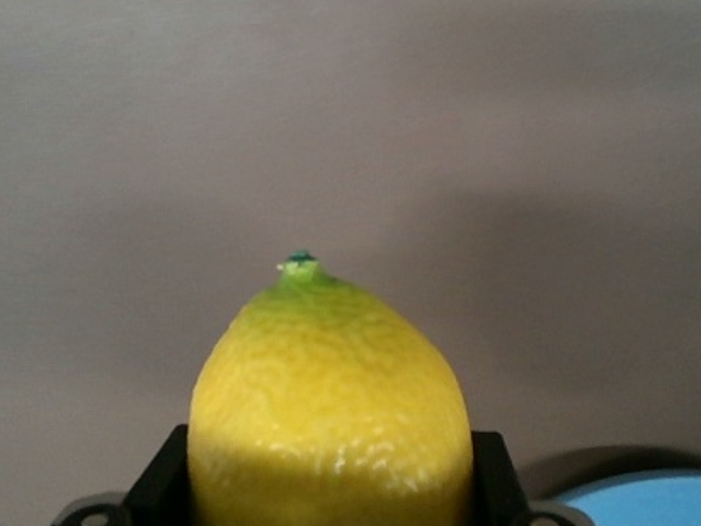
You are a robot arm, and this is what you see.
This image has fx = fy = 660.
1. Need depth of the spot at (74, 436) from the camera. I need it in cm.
31.2 centimetres
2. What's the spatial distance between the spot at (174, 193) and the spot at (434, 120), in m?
0.109 metres
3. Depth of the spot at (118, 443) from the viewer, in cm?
31.1 centimetres
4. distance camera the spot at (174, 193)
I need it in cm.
26.9 centimetres
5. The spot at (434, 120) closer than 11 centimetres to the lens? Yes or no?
no
